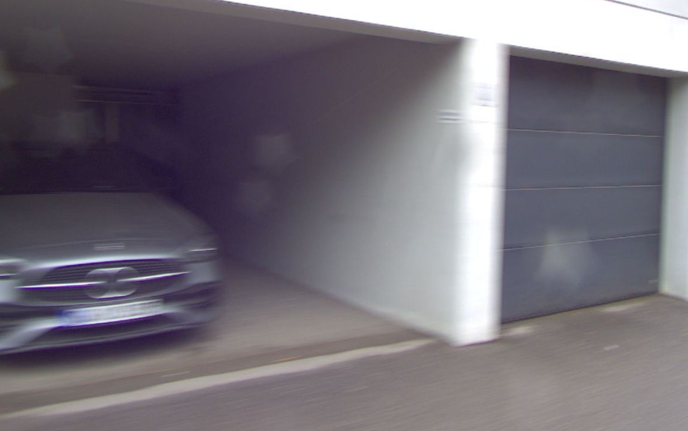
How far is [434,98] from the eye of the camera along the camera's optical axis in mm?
4649

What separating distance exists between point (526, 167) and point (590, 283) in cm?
149

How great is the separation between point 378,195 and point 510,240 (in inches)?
46.3

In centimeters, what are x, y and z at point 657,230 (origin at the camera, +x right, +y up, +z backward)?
(332, -14, -680)

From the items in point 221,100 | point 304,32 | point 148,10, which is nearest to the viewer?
point 148,10

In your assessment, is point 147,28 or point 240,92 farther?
point 240,92

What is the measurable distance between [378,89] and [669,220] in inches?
145

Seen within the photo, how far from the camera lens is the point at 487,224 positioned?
185 inches

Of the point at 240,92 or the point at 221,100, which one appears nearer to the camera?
the point at 240,92

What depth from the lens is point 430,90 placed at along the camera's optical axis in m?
4.68

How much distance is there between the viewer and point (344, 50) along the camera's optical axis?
5496mm

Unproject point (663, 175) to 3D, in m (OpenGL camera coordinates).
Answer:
(3.40, 0.43, -6.78)

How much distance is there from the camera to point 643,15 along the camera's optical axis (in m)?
5.74

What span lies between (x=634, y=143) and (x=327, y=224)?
334 centimetres

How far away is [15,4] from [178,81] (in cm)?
474

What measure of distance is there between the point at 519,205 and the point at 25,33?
486 cm

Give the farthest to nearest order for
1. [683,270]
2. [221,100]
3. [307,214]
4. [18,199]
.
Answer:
[221,100] > [683,270] > [307,214] > [18,199]

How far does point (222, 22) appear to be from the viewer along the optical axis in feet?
16.2

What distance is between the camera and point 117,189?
4.47 metres

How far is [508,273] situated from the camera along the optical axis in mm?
5425

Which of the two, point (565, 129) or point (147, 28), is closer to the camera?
point (147, 28)

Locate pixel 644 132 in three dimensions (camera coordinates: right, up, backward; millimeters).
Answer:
(3163, 858, -6648)

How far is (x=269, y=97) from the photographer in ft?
22.0
